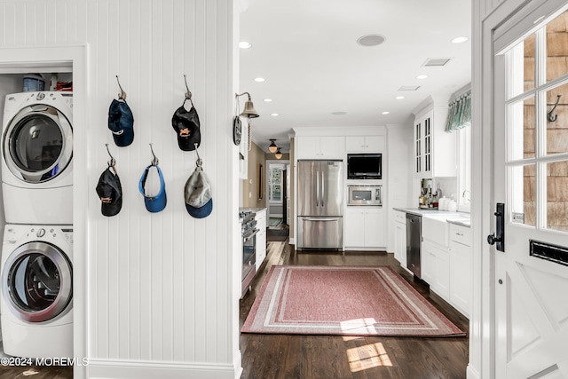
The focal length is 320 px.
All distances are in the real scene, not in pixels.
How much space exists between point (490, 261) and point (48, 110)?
2866 mm

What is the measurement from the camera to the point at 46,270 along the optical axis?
2232 millimetres

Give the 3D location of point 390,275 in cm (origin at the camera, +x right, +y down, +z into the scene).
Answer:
(148, 119, 448)

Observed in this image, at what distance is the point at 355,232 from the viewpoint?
21.0 ft

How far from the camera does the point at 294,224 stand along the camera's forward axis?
6.78 meters

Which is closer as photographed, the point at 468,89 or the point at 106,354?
the point at 106,354

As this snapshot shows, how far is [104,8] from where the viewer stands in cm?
201

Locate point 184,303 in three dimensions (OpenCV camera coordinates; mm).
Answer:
(-613, 703, 1991)

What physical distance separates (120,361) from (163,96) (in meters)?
1.66

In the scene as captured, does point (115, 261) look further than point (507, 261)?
Yes

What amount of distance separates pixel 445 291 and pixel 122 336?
3.02 meters

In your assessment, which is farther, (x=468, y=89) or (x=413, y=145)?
(x=413, y=145)

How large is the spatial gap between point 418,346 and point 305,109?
12.0 feet

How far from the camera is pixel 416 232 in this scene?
167 inches

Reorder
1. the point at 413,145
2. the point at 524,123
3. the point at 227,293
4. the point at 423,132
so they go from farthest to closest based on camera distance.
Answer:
the point at 413,145, the point at 423,132, the point at 227,293, the point at 524,123

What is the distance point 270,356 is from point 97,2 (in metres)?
2.60

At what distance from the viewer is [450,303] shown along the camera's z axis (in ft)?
10.9

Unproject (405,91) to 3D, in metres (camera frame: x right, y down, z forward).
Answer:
(1.58, -1.27, 4.23)

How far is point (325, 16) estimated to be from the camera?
242 centimetres

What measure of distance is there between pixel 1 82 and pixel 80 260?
4.84 feet

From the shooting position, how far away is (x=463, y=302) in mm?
3031

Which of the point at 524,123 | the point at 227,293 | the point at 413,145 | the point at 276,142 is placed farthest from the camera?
the point at 276,142

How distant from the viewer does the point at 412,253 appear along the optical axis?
14.5 feet
